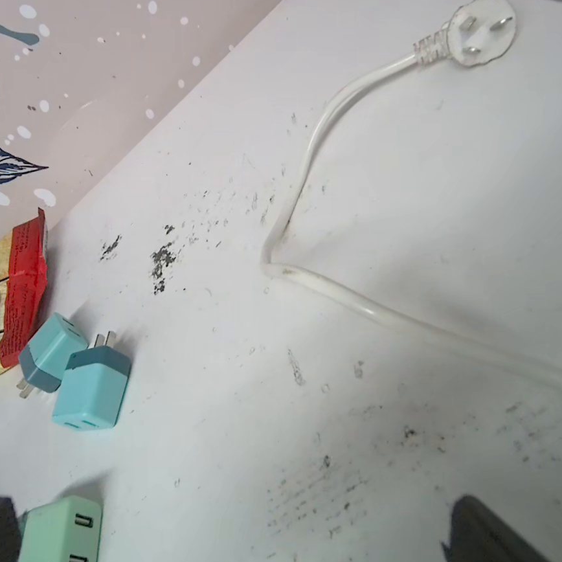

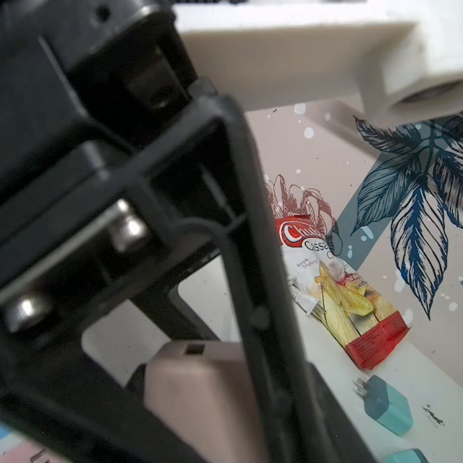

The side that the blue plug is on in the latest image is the right.
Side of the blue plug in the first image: left.
